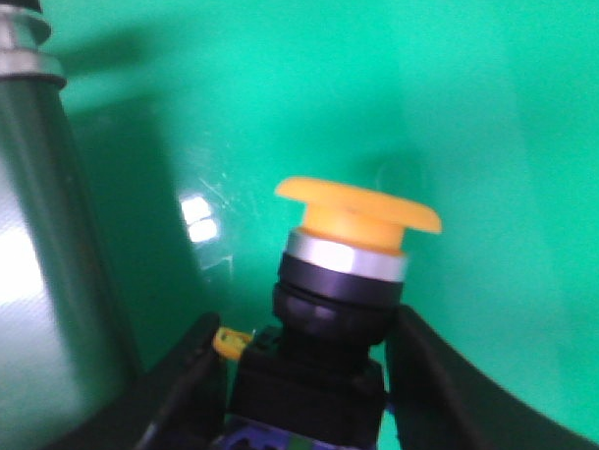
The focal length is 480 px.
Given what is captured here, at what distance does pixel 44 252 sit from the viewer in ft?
0.350

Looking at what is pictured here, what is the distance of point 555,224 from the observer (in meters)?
0.183

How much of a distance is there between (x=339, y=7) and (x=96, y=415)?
155 mm

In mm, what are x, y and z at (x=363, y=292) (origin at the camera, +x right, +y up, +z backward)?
(13, -14, -98)

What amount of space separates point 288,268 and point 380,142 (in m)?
0.090

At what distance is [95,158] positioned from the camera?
0.170 m

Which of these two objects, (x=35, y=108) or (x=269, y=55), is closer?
(x=35, y=108)

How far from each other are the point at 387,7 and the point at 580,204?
103 millimetres

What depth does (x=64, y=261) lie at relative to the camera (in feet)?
0.354

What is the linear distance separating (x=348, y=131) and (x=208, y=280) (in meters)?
0.074

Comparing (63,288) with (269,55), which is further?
(269,55)

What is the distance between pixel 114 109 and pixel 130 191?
0.095ft

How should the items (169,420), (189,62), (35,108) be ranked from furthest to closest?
(189,62) > (35,108) > (169,420)

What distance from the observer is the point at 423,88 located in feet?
0.586

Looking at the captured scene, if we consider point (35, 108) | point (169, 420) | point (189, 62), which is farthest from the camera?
point (189, 62)

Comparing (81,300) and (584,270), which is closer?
(81,300)

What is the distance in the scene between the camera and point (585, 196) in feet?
0.600

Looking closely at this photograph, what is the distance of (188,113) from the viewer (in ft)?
0.565

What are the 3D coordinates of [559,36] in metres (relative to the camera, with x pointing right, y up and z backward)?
(0.096, 0.070, -0.179)

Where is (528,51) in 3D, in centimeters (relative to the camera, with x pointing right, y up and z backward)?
(8.5, 6.4, -17.9)

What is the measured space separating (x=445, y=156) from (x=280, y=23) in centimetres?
7.8

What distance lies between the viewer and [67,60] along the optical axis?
168mm

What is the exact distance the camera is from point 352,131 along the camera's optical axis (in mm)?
177
